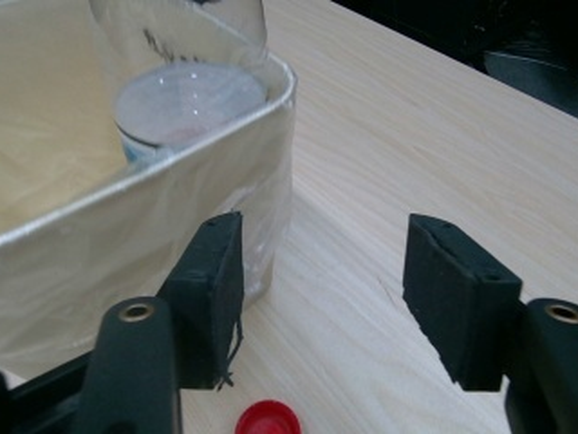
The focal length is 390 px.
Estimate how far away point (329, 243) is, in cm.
28.3
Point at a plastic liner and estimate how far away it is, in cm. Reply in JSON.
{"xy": [53, 228], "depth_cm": 10.6}
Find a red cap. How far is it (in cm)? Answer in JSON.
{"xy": [262, 411], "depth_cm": 20.2}
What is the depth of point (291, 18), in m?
0.523
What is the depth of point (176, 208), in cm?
13.5
